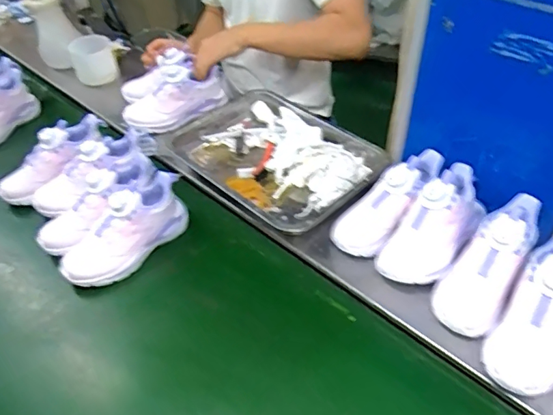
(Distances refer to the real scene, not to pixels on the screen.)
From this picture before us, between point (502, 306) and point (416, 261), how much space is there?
0.394ft

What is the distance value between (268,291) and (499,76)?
442mm

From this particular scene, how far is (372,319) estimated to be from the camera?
70.7 centimetres

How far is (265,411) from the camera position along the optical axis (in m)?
0.661

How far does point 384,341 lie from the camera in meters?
0.682

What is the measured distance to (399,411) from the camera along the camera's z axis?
62.2 cm

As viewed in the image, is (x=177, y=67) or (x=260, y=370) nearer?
(x=260, y=370)

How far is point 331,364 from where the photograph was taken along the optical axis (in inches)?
26.74

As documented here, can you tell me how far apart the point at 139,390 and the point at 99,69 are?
80.8 centimetres

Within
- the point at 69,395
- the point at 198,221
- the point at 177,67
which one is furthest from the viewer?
the point at 177,67

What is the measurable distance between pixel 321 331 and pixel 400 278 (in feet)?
0.454

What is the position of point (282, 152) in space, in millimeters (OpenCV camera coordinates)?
(12, -103, 905)

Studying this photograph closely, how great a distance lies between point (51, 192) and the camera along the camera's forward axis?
89.1cm

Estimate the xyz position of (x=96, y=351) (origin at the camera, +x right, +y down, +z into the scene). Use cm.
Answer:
(-25.9, 20.7, 69.5)

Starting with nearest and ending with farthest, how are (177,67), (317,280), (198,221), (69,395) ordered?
1. (69,395)
2. (317,280)
3. (198,221)
4. (177,67)

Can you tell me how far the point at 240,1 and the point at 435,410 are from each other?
91.4 cm

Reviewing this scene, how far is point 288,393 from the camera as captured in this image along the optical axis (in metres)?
0.669

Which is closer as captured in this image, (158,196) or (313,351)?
(313,351)

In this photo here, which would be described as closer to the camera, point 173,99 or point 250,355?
point 250,355

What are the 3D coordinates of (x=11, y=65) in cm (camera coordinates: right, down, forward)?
(-63.8, -34.3, 116.3)

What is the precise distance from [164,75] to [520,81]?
674 millimetres

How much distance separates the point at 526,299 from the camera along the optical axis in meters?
0.599

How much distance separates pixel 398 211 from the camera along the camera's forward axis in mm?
725
